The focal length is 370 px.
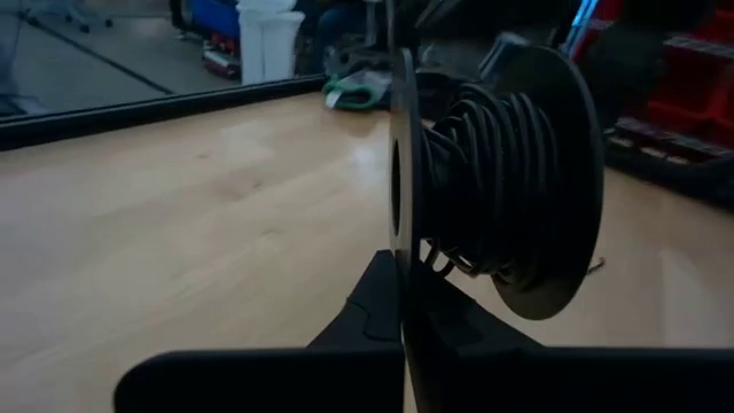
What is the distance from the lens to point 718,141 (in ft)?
4.487

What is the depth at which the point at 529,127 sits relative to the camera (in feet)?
0.315

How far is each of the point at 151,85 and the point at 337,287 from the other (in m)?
2.950

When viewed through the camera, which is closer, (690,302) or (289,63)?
(690,302)

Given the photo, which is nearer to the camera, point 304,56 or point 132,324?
point 132,324

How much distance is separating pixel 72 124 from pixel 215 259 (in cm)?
21.7

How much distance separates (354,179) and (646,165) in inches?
16.24

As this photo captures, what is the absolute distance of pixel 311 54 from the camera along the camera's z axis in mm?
2801

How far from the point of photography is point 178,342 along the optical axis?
183mm

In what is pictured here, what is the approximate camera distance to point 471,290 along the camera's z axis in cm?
25.7

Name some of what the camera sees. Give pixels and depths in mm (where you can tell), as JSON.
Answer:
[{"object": "wound cord", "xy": [486, 161]}, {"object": "small round black spool", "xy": [506, 172], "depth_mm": 95}]

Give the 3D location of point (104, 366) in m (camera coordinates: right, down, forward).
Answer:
(-0.120, 0.071, 0.167)

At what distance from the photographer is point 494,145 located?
96 mm

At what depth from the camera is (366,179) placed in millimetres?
360

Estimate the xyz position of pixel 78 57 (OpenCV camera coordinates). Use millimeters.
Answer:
(-2238, -1167, 2825)

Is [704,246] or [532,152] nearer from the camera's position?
[532,152]

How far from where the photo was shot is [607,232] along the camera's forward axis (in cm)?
35.8

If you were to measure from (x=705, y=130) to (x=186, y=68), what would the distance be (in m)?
3.341
